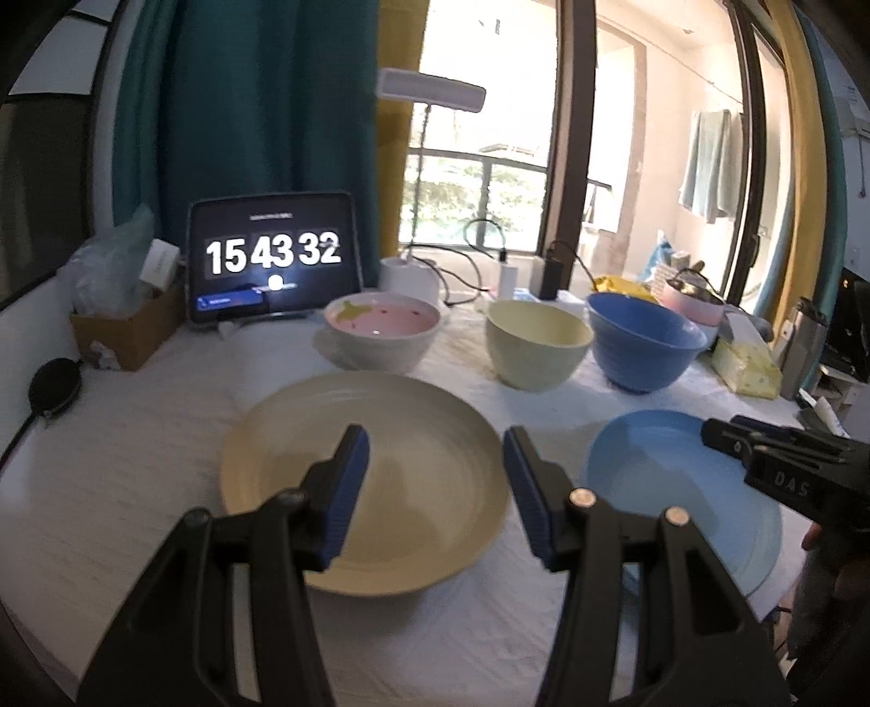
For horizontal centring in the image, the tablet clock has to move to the right.
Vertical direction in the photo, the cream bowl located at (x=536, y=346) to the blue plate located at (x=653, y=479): down.
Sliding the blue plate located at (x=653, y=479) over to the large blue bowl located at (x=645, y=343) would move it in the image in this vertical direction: up.
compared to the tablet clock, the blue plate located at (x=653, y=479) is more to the right in this shot.
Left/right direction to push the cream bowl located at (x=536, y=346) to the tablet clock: left.
